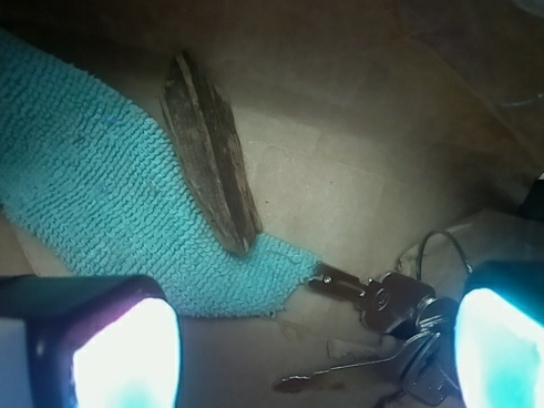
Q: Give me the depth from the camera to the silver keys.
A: 5.4 inches
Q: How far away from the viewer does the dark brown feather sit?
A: 4.7 inches
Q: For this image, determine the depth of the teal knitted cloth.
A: 4.4 inches
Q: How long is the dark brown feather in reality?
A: 2.7 inches
